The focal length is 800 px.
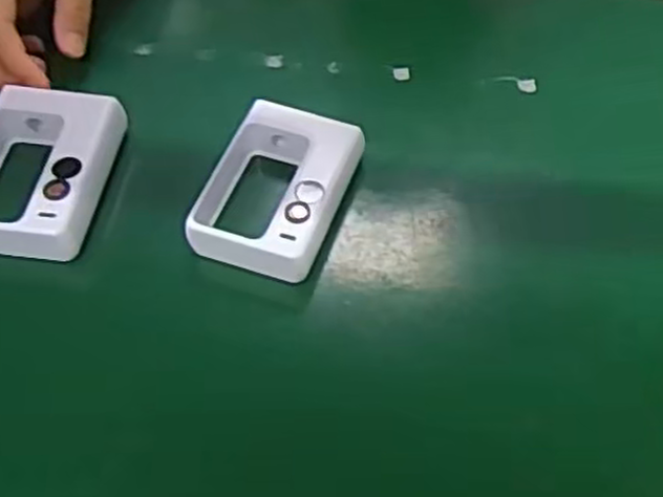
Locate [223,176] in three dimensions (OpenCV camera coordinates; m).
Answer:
(-0.056, -0.038, 0.434)

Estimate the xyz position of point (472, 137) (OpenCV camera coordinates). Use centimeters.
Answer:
(8.6, -6.6, 47.3)

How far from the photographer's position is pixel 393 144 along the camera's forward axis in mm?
469

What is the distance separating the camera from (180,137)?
1.528 ft

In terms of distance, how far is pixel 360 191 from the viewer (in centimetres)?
44.9

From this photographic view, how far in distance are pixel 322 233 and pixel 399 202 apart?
2.04 inches

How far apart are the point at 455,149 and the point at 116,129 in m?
0.191

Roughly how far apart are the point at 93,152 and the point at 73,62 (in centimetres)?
8.5

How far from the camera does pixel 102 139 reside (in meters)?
0.444

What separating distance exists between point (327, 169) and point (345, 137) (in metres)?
0.022

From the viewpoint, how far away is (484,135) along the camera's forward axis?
1.550ft

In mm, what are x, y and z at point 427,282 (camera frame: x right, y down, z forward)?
(51, 18, 413)

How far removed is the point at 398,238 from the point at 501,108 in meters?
0.121

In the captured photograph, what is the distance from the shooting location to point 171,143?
46.4 centimetres

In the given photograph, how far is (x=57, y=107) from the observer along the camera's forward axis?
0.443 meters

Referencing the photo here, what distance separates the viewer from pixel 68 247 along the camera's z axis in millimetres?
413

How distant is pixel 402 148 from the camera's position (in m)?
0.467
